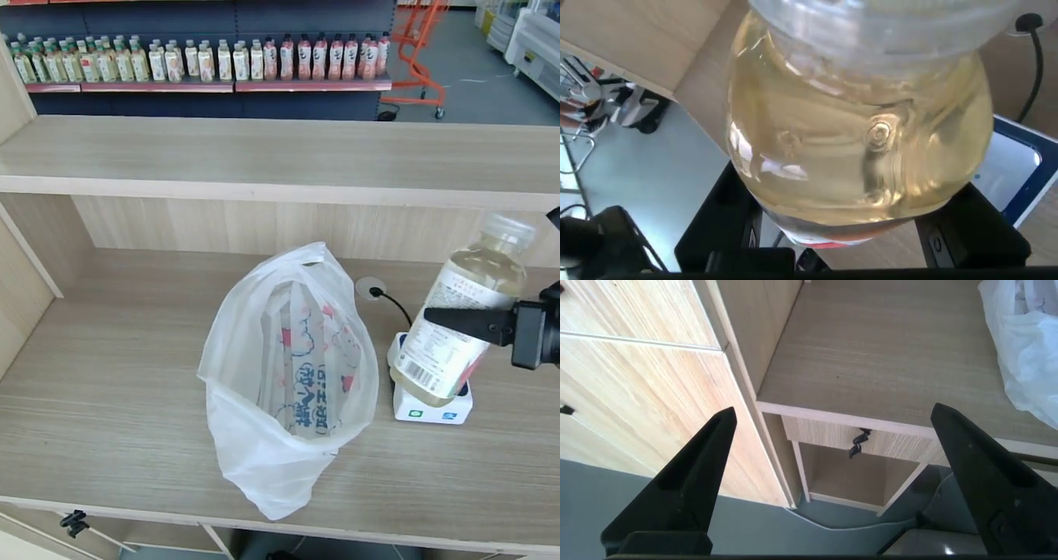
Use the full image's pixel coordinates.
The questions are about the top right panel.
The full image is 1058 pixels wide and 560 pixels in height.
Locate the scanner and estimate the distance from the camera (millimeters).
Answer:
(1015,168), 222 millimeters

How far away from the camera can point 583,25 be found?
0.483 m

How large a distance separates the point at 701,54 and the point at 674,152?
134.0cm

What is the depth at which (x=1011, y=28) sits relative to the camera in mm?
324

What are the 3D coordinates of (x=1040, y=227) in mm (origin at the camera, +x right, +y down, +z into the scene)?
(229, 88, 250)

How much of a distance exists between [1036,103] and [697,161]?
1.670 meters

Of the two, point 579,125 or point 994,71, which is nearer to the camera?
point 994,71

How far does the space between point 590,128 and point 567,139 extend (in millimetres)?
287

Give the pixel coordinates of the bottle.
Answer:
(863,155)

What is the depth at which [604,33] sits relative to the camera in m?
0.510

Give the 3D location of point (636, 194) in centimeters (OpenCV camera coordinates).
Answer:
(-125.1, 40.9, 181.7)

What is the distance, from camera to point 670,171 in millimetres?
1710

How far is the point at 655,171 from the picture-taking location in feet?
5.887

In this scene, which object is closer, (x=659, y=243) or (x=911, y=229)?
(x=911, y=229)

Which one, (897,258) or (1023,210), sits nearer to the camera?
(1023,210)

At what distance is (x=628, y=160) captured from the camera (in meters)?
2.008

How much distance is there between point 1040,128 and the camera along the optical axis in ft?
0.906

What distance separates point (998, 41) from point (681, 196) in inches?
67.61

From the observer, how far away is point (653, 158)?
6.091ft
